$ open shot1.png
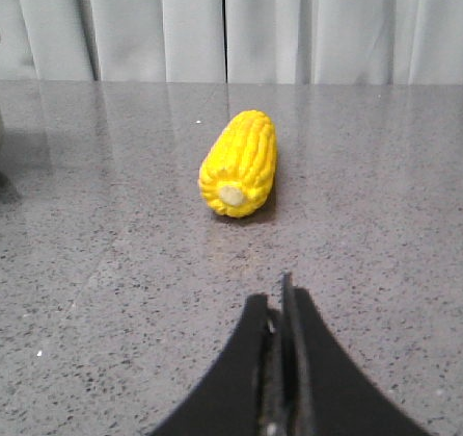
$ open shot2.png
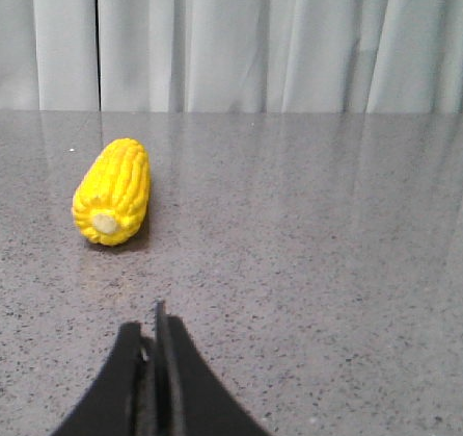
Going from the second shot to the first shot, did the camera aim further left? yes
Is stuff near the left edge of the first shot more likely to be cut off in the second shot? yes
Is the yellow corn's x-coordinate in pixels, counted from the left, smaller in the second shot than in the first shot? yes
